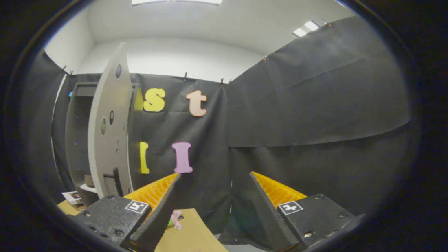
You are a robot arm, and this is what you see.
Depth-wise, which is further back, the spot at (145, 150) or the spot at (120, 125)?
spot at (145, 150)
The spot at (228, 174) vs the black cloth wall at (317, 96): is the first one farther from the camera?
Yes
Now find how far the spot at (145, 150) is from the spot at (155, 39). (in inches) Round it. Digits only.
71
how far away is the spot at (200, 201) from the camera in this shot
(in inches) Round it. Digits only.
39
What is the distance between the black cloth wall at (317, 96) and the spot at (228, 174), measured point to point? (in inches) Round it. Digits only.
40
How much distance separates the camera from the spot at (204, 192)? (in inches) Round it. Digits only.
41
